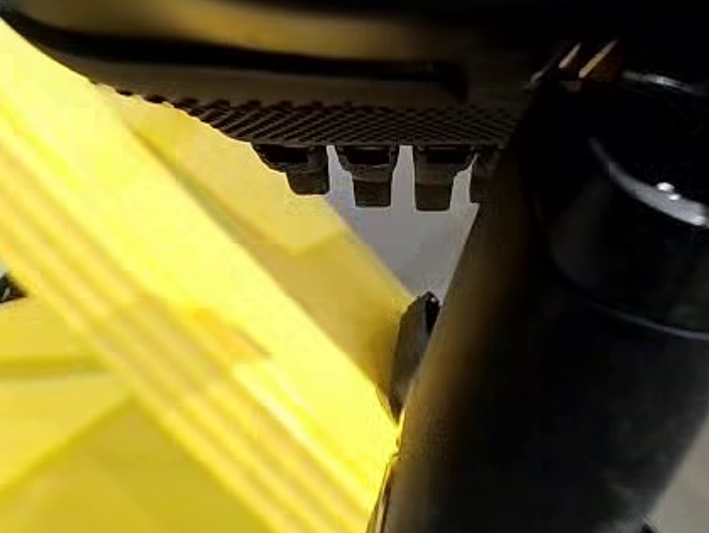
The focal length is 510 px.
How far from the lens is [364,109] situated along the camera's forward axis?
7.5cm

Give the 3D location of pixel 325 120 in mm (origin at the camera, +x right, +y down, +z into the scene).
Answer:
(-5, -24, 83)

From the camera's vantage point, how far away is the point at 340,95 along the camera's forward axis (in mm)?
67

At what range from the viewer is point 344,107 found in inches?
2.90

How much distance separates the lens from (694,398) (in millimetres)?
59

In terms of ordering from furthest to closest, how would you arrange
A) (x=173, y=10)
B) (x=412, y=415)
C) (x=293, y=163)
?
(x=293, y=163) > (x=412, y=415) > (x=173, y=10)

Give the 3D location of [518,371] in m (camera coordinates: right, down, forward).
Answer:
(0.021, 0.014, 0.065)

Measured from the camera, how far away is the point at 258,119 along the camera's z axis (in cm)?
8.3

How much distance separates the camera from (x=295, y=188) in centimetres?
14.2

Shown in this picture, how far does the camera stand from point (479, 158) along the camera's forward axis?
10.7 centimetres

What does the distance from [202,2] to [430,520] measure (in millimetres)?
77

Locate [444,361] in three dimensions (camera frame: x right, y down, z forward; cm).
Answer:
(1.3, 1.4, 7.5)

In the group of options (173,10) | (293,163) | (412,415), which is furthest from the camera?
(293,163)

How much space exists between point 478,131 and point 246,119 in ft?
0.122

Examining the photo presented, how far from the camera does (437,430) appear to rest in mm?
77

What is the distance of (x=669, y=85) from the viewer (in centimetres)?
5.5

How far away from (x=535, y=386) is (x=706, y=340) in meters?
0.021

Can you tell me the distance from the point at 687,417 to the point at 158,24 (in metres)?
0.077

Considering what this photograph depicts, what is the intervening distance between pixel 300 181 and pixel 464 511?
0.301ft

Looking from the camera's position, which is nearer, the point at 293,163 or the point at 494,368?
the point at 494,368

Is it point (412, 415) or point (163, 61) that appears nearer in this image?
point (163, 61)
